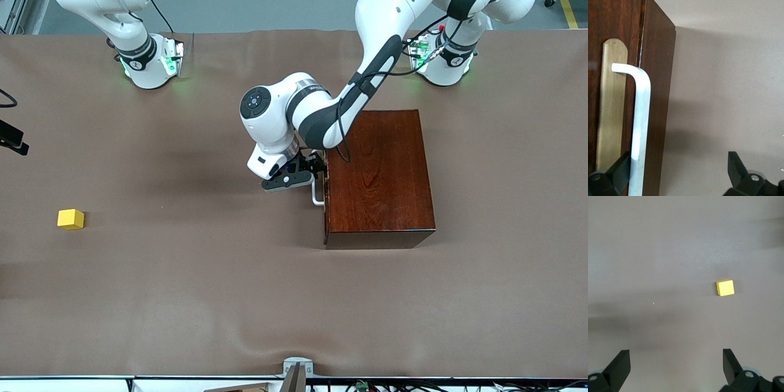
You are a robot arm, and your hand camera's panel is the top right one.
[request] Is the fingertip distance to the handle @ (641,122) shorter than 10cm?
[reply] yep
